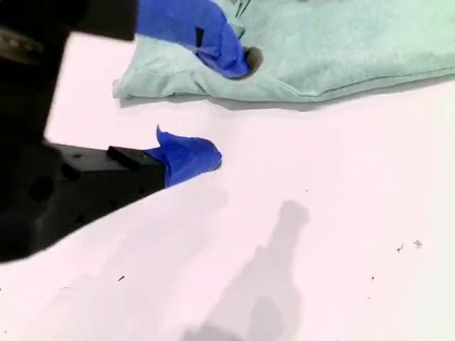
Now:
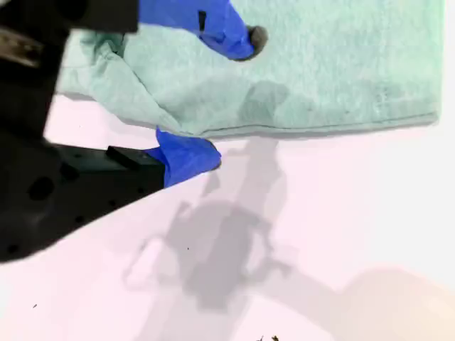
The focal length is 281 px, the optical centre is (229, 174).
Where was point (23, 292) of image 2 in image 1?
[92, 290]
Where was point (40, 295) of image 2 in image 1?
[117, 288]
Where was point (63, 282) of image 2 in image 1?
[150, 269]
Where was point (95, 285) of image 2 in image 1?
[193, 265]
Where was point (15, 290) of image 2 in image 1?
[81, 290]
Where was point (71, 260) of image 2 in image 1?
[161, 247]
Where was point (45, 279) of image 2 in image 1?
[125, 271]
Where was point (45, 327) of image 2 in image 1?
[124, 319]
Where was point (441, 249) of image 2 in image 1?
out of view
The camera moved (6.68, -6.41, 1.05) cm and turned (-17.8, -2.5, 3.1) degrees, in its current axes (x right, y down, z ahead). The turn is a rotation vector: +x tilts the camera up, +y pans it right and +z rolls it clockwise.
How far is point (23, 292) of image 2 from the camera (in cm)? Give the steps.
Match in image 1: (92, 290)
Lens distortion: small
Corrected for the turn = (92, 290) rotated by (17.8, 2.5, -3.1) degrees = (120, 202)
Parallax in x = 120 − 23 = 97 px
Pixels from centre = 120 − 229 = -109 px
Depth = (focal length × move right − pixels from centre × move ahead) ÷ parallax = (281 × 6.68 − (-109) × 1.05) ÷ 97 = (1877.08 − (-114.45)) ÷ 97 = 1991.53 ÷ 97 = 20.5 cm
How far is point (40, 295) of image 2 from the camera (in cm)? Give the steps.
Match in image 1: (117, 288)
Lens distortion: small
Corrected for the turn = (117, 288) rotated by (17.8, 2.5, -3.1) degrees = (142, 199)
Parallax in x = 142 − 40 = 102 px
Pixels from centre = 142 − 229 = -87 px
Depth = (focal length × move right − pixels from centre × move ahead) ÷ parallax = (281 × 6.68 − (-87) × 1.05) ÷ 102 = (1877.08 − (-91.35)) ÷ 102 = 1968.43 ÷ 102 = 19.3 cm
